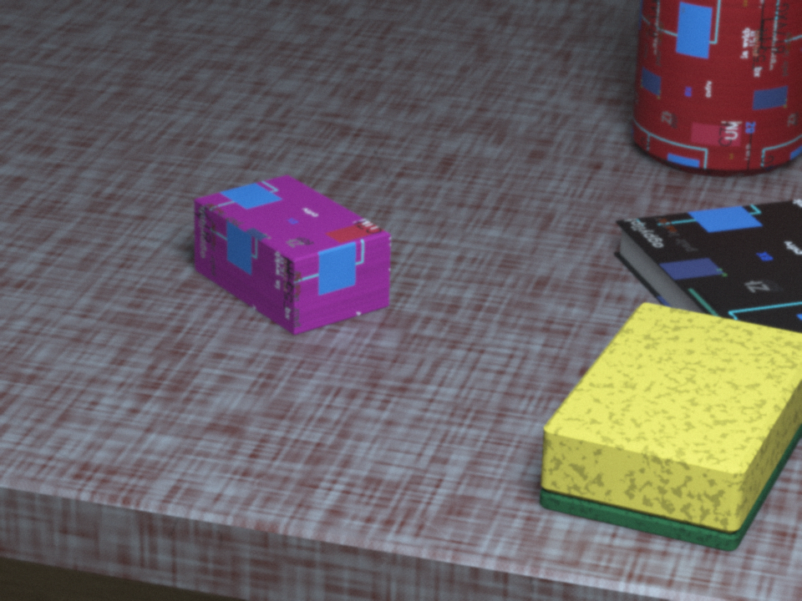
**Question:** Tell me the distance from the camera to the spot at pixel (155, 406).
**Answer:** Estimated at 32.0 inches.

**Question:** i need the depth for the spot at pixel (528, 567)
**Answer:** About 28.7 inches.

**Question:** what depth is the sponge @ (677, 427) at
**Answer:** Its depth is about 29.4 inches.

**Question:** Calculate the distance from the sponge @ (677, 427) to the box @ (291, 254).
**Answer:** Just about 6.8 inches.

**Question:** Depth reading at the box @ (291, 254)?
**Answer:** Depth: 33.6 inches.

